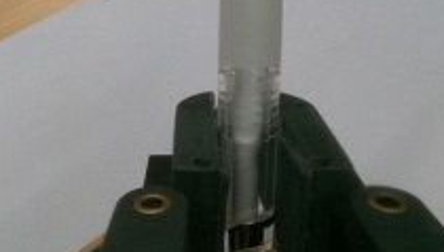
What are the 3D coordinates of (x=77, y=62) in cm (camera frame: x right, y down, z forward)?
(-8.7, -3.8, 26.7)

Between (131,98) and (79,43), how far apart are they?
60 mm

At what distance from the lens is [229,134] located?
8.8 centimetres

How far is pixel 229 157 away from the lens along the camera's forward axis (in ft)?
0.29

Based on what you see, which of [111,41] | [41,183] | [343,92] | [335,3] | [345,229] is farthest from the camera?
[335,3]

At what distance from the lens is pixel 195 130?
9.2cm

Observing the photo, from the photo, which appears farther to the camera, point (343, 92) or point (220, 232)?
point (343, 92)

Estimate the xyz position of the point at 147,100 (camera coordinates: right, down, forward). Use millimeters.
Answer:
(-41, -14, 249)

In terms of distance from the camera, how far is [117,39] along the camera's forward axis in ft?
0.92

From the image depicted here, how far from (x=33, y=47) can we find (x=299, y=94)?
6.40 inches

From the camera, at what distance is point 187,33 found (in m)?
0.28

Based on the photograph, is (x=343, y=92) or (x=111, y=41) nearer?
(x=343, y=92)

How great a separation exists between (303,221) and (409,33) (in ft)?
0.79

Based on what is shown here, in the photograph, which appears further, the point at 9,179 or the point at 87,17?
the point at 87,17

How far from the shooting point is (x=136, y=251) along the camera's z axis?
0.06m

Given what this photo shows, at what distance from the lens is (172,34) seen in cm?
28.4

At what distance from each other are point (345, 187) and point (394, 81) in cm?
19.9

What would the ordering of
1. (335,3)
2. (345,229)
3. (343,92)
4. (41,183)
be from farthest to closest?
(335,3) > (343,92) > (41,183) > (345,229)

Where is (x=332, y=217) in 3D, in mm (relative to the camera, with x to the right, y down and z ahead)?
(19, 15, 80)

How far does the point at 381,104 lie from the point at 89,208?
0.16 metres

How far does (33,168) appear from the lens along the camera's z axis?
22.1 cm

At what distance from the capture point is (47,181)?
0.22 meters
